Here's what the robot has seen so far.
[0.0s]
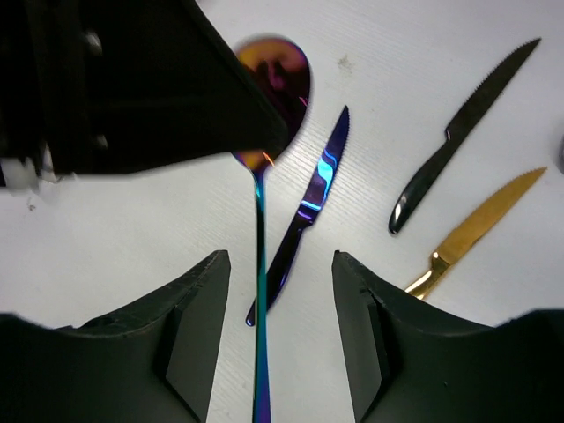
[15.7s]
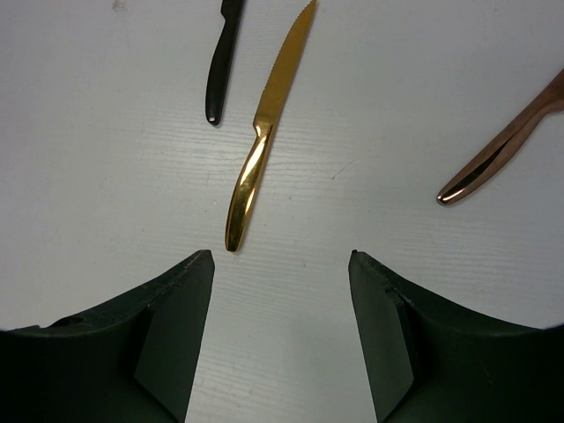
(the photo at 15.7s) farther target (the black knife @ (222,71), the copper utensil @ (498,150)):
The black knife.
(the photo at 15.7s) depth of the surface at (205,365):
261 mm.
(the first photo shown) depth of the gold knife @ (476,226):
276 mm.
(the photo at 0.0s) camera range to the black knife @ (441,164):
290 mm.
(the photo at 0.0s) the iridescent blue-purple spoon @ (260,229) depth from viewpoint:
311 mm.
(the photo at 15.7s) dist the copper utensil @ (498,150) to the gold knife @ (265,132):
166 mm.
